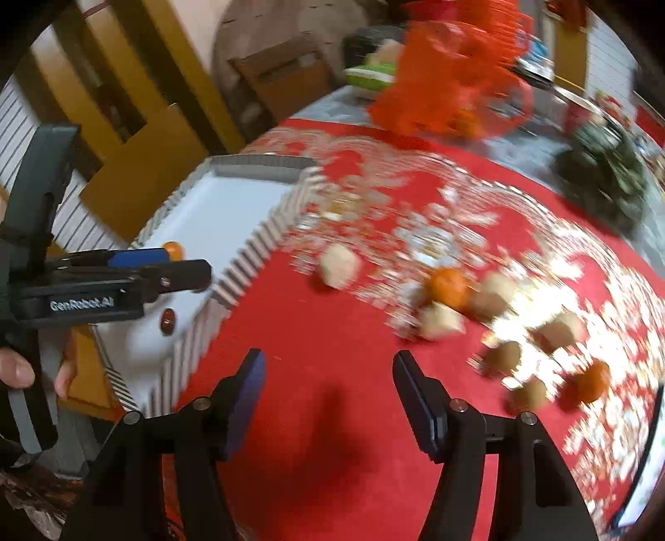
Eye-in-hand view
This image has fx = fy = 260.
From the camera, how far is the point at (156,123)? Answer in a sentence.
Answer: Seen from the camera, the point at (156,123) lies at a depth of 497 mm.
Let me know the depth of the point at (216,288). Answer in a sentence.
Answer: The camera sees the point at (216,288) at a depth of 202 mm.
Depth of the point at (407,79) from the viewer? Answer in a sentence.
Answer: Looking through the camera, the point at (407,79) is about 238 mm away.
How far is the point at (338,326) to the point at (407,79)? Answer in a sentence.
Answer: In the real scene, the point at (338,326) and the point at (407,79) are separated by 317 mm, point to point.
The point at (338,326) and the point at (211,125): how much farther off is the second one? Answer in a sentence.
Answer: The point at (211,125) sits deeper in the scene than the point at (338,326), by 457 mm.
